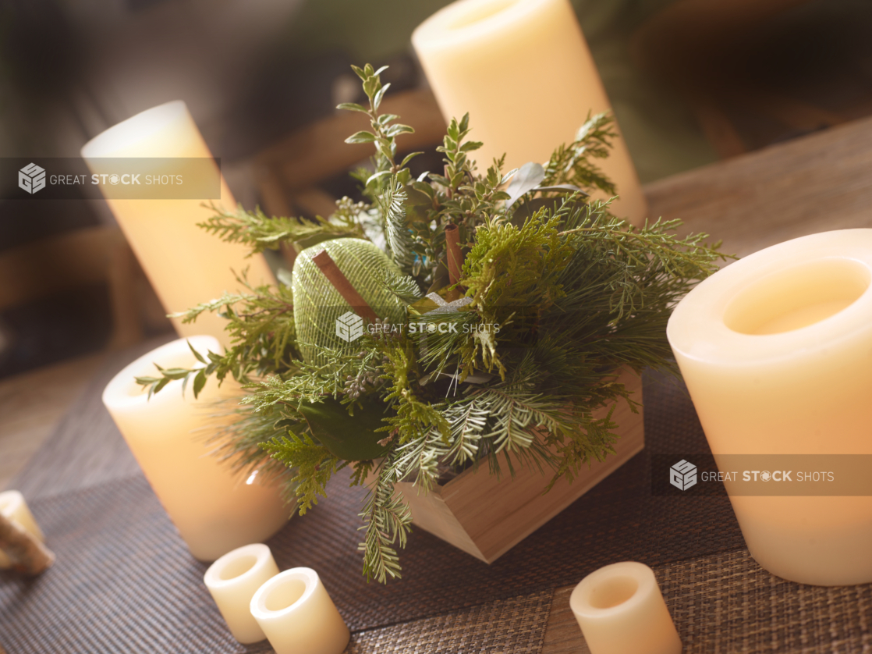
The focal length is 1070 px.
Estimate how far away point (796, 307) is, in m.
0.496
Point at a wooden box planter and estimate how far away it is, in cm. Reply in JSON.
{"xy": [518, 496], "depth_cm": 58.6}
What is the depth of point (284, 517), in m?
0.725
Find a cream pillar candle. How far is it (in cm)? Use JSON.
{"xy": [175, 221], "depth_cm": 79.1}
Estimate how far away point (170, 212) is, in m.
0.789
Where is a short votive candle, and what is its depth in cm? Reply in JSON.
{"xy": [241, 588], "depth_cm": 60.7}
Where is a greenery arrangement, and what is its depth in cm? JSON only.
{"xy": [444, 321], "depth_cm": 53.5}
